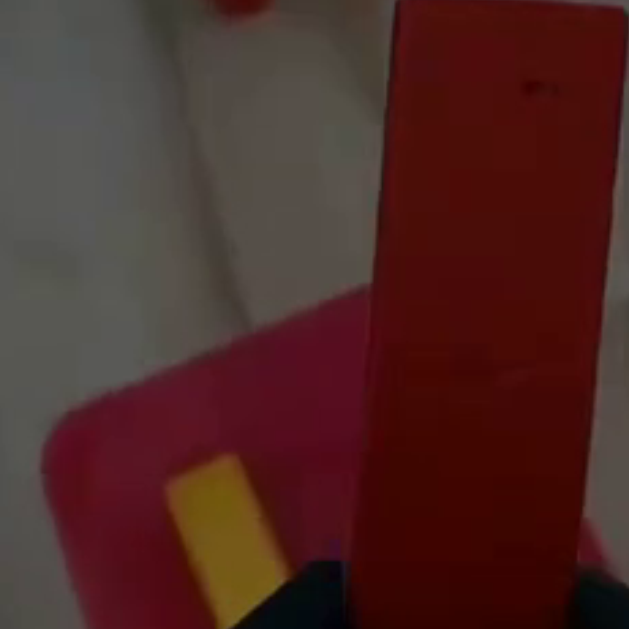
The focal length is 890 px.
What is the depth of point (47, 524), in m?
0.300
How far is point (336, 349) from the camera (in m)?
0.258
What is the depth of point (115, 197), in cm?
33.9
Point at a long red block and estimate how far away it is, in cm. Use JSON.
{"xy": [505, 110], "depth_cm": 9.1}
